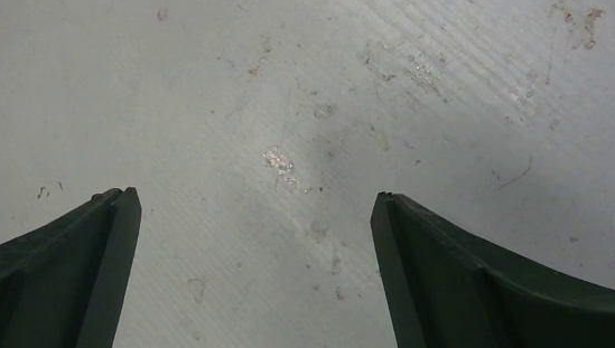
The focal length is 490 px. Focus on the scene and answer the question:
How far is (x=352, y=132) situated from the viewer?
21.9cm

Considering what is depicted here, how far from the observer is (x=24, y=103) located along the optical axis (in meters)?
0.28

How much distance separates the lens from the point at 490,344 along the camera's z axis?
0.08m

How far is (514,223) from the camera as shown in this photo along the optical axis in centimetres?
20.4

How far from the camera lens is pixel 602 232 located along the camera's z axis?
0.20 metres

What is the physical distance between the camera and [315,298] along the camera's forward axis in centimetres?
23.3

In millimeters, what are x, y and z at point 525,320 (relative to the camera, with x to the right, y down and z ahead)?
(30, 20, 71)

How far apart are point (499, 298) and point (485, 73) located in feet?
0.47

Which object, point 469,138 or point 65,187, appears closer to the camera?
point 469,138

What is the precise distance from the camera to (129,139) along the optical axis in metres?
0.26

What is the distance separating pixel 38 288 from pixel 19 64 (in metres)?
0.24

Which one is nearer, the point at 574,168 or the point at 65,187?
the point at 574,168

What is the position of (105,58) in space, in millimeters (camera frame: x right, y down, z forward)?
(-110, -63, 254)

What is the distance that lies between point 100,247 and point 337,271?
132mm

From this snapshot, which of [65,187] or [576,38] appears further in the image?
[65,187]

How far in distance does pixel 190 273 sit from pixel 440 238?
176mm

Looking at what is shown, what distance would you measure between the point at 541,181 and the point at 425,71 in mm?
63

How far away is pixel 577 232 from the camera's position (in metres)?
0.20

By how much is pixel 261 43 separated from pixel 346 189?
3.13 inches

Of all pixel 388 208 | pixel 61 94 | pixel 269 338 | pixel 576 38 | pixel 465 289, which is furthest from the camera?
pixel 61 94

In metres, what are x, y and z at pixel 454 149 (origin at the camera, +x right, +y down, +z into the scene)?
(0.060, -0.011, 0.207)

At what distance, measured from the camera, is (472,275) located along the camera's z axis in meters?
0.09

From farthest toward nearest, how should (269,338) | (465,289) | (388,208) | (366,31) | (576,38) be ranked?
(269,338), (366,31), (576,38), (388,208), (465,289)
